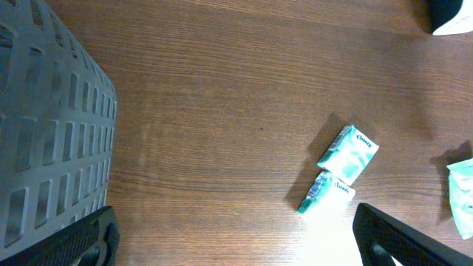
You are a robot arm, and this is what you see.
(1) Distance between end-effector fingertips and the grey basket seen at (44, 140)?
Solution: Measured at the fingertips, my distance to the grey basket seen at (44, 140) is 123 millimeters.
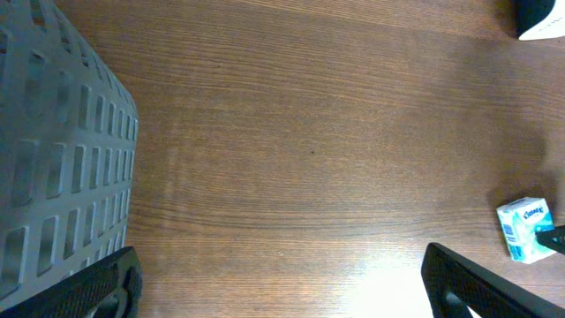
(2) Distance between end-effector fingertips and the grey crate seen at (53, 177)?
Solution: Measured at the fingertips, my distance to the grey crate seen at (53, 177) is 123 millimeters.
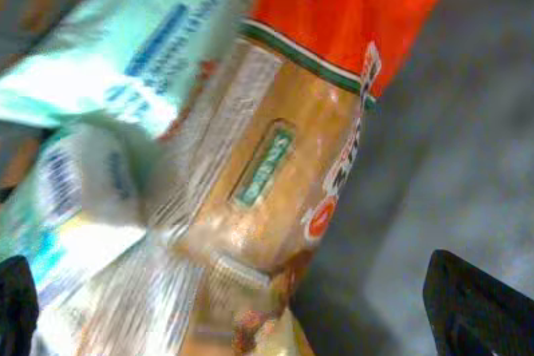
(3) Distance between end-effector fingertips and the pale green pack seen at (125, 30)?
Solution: Measured at the fingertips, my distance to the pale green pack seen at (125, 30) is 120 millimeters.
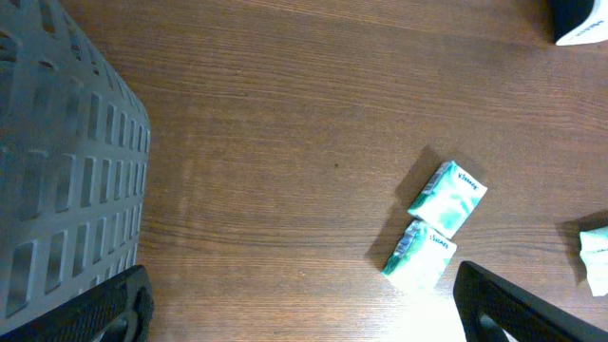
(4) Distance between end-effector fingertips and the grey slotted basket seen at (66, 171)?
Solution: Measured at the fingertips, my distance to the grey slotted basket seen at (66, 171) is 127 millimeters.
